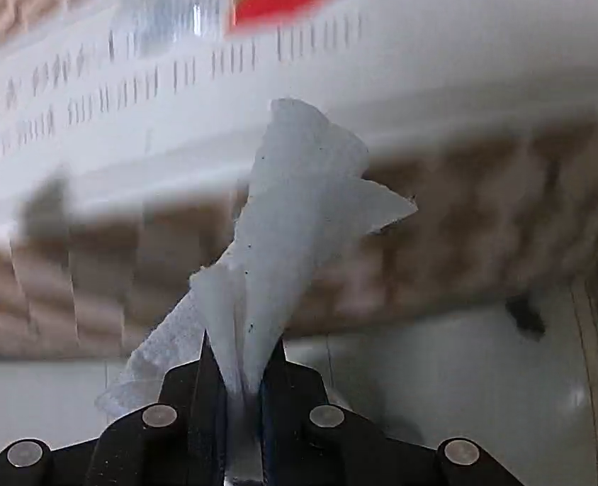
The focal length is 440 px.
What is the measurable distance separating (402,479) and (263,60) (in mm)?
247

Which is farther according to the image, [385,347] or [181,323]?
[385,347]

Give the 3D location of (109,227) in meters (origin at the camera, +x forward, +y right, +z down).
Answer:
(0.259, -0.120, -0.009)

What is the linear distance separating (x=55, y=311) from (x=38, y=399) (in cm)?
92.1

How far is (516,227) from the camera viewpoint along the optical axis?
0.309 meters

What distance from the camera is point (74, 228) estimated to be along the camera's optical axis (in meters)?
0.257

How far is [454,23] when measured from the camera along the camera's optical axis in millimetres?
235

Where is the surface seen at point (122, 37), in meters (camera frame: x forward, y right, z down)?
(0.304, -0.139, -0.166)

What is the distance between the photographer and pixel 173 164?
243mm

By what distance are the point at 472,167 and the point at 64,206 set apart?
0.254 metres

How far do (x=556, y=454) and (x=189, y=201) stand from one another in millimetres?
955

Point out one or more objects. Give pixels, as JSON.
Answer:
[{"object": "crumpled white tissue", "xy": [286, 225]}]

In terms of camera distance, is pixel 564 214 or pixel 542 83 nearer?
pixel 542 83

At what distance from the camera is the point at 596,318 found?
82.0cm

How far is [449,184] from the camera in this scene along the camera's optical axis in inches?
9.89

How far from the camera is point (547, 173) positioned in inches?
9.79

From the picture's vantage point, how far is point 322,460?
75 mm

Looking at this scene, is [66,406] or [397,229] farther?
[66,406]
